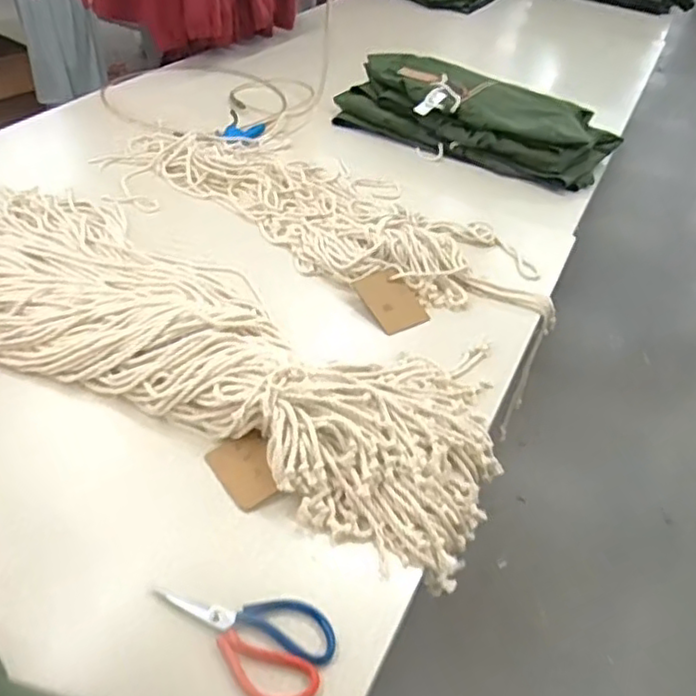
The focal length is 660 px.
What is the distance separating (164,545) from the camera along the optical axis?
2.370 ft

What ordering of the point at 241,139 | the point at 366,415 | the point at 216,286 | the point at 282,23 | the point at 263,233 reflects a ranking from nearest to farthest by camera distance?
the point at 366,415 → the point at 216,286 → the point at 263,233 → the point at 241,139 → the point at 282,23

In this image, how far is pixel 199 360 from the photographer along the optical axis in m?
0.840

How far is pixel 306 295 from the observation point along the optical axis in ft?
3.620

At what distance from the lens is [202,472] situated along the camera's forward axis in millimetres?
793

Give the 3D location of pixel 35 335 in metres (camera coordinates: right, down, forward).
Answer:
(-0.426, -0.017, 0.893)

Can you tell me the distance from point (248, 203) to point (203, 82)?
0.623 m

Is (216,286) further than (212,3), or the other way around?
(212,3)

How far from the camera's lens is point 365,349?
1.018 meters

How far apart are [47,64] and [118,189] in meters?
1.651

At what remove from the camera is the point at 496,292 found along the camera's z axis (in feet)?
3.659

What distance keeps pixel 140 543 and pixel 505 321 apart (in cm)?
64.9

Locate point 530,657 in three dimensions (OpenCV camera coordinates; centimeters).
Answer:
(41.6, 70.5, 149.4)

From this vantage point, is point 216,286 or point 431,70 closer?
point 216,286

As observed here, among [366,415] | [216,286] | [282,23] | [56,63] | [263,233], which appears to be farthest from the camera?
[56,63]

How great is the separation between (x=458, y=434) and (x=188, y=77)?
1.288 meters

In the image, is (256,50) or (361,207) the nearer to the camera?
(361,207)

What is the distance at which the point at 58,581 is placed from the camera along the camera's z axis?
672 millimetres

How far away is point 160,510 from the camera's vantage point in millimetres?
756

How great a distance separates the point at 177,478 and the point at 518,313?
23.97 inches

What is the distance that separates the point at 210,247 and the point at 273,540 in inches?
24.57

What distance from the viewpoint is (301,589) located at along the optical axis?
0.694 metres

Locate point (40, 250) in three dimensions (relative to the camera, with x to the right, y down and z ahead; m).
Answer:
(-0.482, -0.153, 1.027)
